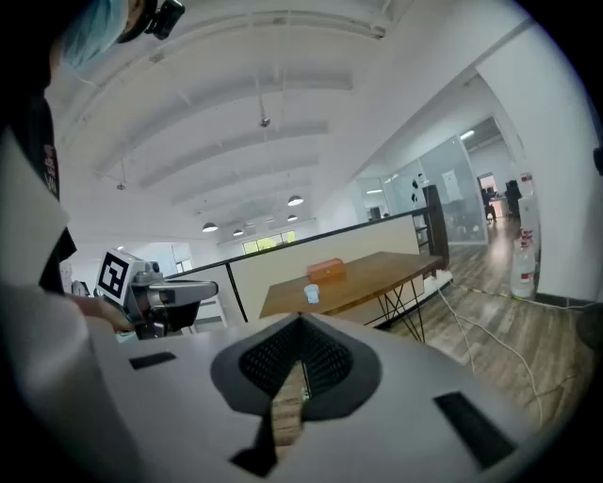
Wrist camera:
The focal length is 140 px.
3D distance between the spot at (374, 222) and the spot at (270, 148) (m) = 3.49
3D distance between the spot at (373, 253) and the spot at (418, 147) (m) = 3.60
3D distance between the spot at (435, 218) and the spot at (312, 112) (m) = 3.25
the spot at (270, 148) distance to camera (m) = 3.34
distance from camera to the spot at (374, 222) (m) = 1.20
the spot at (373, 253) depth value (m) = 1.18
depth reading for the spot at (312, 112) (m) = 2.57
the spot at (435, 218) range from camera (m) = 1.41
